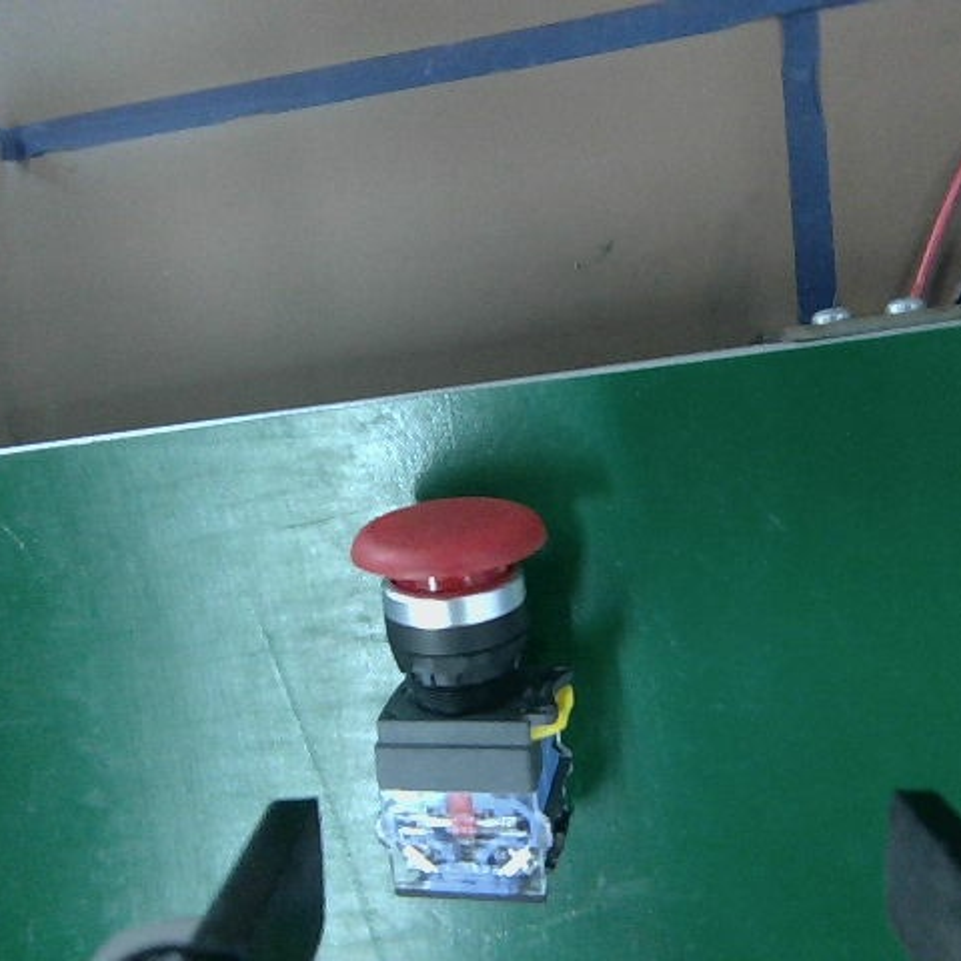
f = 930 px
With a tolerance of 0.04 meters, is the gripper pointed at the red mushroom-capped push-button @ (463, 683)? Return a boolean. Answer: true
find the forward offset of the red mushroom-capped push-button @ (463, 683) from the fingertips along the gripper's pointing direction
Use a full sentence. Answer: For the fingertips to be even with the red mushroom-capped push-button @ (463, 683), the arm must advance 3.0 centimeters.
